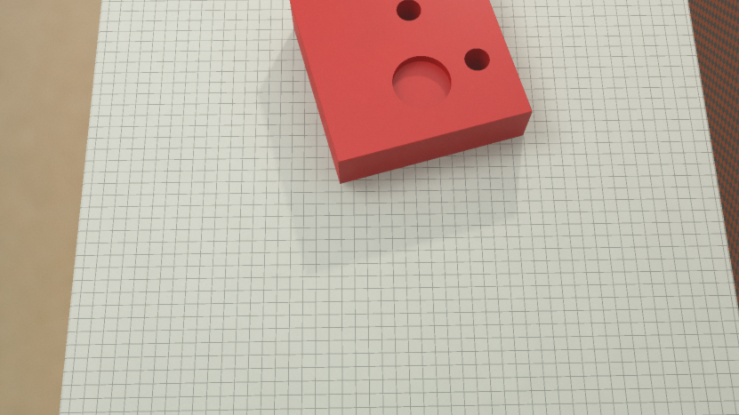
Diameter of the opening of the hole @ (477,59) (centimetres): 2 centimetres
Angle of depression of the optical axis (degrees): 70°
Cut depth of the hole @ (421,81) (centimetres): 1 centimetre
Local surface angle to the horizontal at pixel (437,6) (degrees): 0°
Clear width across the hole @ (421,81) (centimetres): 5 centimetres
